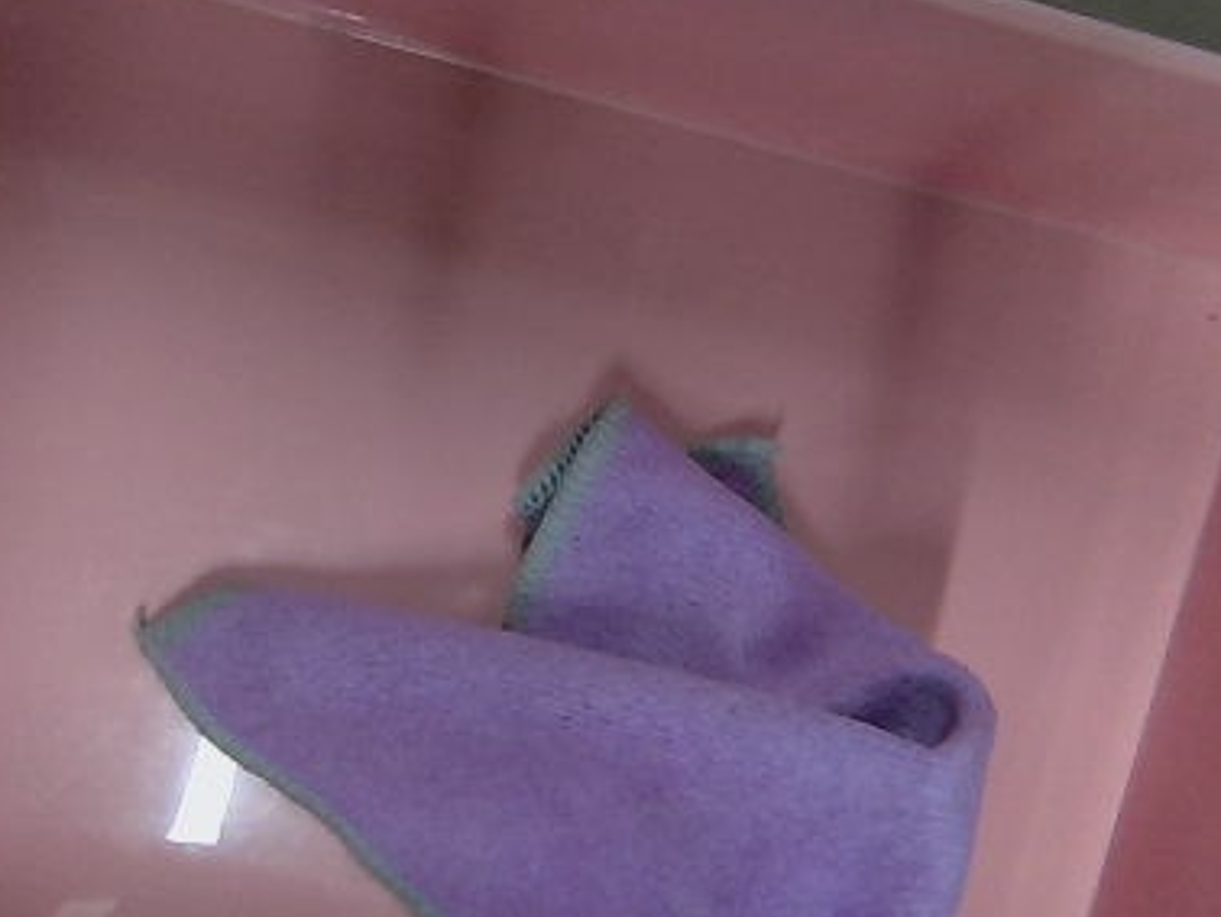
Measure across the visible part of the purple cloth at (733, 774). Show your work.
Physical size: about 12.4 cm
Opposite edges: (423, 915), (966, 670)
Size in the image = sqrt((966 - 423)^2 + (915 - 670)^2) = 596 px
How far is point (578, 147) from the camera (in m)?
0.32
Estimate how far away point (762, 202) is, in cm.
31.7
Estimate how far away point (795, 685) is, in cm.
29.1
